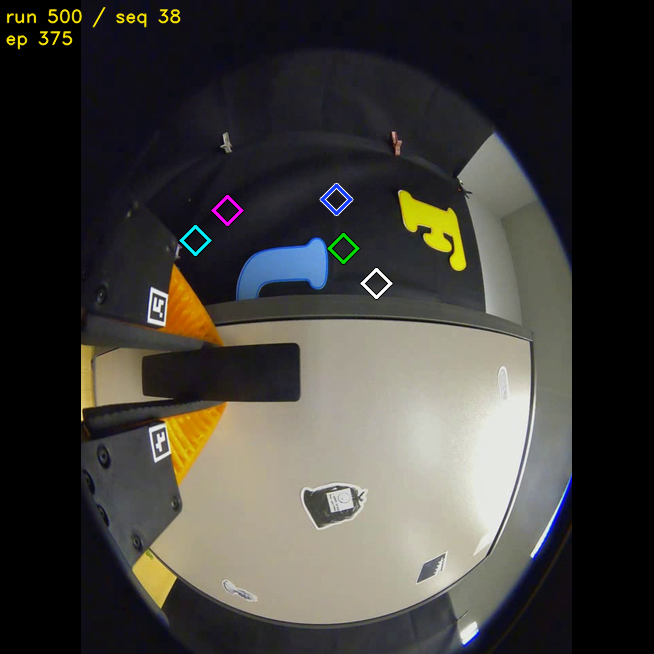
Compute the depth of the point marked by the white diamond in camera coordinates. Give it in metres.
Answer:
0.621
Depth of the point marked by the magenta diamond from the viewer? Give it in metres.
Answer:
0.599
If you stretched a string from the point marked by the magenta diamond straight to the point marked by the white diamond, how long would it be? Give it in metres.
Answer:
0.590
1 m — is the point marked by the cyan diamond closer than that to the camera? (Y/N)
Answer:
Y
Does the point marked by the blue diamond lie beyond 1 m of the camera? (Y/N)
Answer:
N
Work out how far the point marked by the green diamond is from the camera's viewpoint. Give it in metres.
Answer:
0.615
